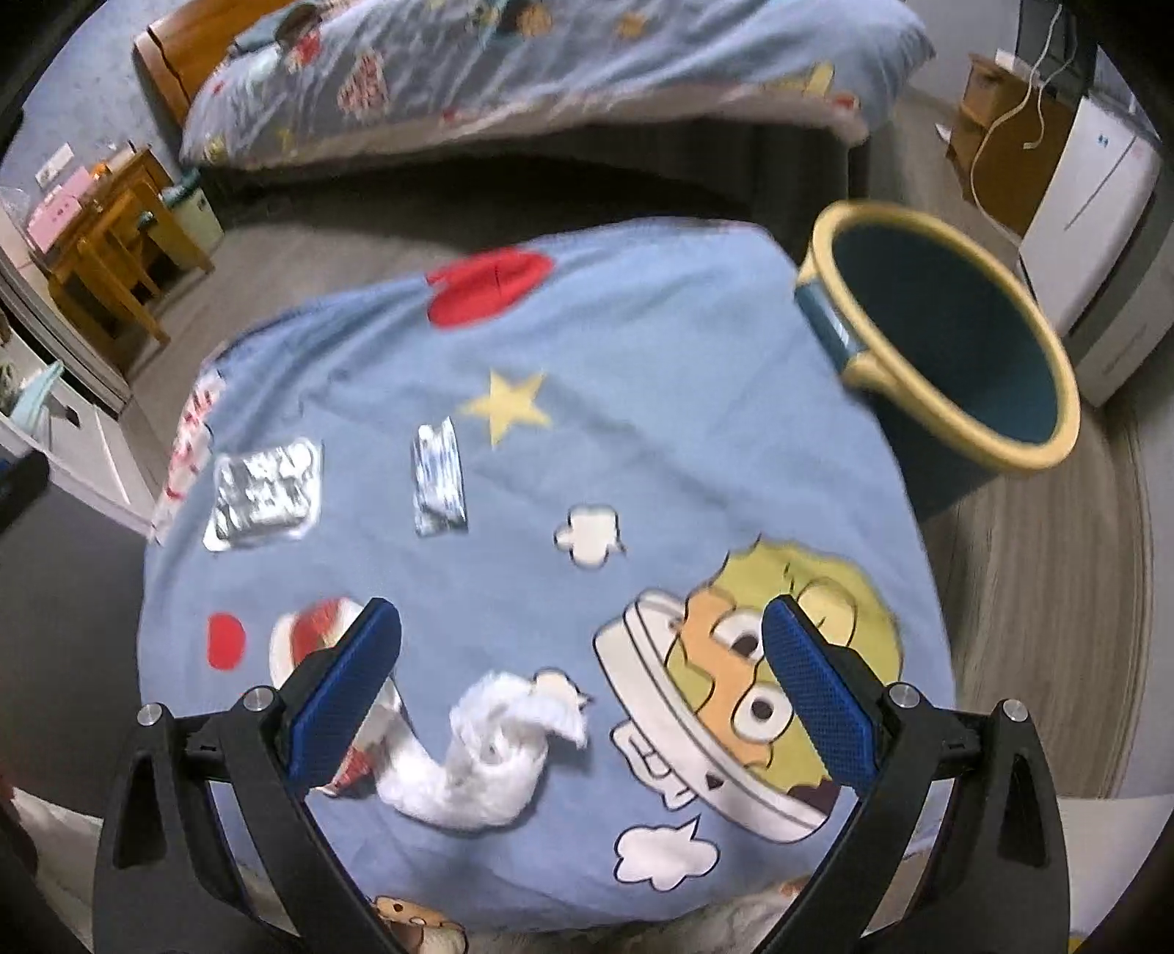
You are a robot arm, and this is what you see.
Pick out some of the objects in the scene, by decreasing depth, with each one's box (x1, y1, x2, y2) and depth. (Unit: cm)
1. silver foil packet: [204, 438, 322, 552]; 23.3 cm
2. bed: [139, 219, 953, 933]; 22.9 cm
3. silver foil packet: [412, 418, 467, 537]; 22.8 cm
4. crumpled white tissue: [377, 673, 587, 831]; 14.8 cm

